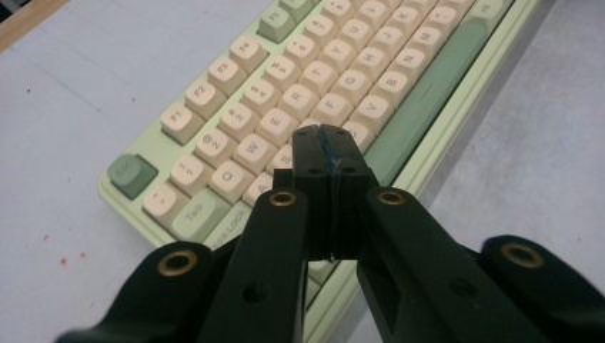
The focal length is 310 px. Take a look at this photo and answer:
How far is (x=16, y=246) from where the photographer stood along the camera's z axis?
0.626 feet

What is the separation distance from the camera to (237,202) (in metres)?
0.151

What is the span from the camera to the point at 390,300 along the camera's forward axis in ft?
0.235

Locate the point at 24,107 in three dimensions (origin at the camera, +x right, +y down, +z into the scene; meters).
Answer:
(-0.225, -0.052, 0.249)

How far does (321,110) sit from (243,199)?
6.0cm

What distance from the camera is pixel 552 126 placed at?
16.8 centimetres

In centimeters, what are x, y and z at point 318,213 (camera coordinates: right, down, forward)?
(0.4, 1.2, 8.7)

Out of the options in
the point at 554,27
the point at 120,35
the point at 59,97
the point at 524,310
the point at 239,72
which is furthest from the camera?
the point at 120,35

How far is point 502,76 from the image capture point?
0.187 m

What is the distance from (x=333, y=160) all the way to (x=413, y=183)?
0.228 ft

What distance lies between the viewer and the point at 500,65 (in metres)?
0.178

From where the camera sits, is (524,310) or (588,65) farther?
(588,65)

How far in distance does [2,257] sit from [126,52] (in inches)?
6.79

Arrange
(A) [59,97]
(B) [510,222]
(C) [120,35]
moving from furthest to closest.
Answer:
(C) [120,35]
(A) [59,97]
(B) [510,222]

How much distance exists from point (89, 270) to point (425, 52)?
0.227 meters

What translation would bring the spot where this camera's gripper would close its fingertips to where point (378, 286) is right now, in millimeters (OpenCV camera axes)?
(14, 33, -32)

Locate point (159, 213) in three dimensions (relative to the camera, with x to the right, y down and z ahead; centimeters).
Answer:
(-6.8, 2.0, 14.6)

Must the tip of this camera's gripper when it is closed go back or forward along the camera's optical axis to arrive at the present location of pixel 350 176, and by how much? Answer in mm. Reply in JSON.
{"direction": "back", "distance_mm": 23}

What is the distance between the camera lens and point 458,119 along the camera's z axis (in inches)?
6.24

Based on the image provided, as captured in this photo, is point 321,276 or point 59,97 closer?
point 321,276

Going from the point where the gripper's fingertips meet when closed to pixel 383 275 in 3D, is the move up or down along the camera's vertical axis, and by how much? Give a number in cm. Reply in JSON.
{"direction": "down", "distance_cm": 3.0}

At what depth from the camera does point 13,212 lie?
203 millimetres

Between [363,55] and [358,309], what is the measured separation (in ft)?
0.436

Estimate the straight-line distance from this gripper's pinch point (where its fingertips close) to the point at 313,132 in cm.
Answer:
1.3

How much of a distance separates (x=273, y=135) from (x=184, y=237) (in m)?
0.065

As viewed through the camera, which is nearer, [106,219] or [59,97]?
[106,219]

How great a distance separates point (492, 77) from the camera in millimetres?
188
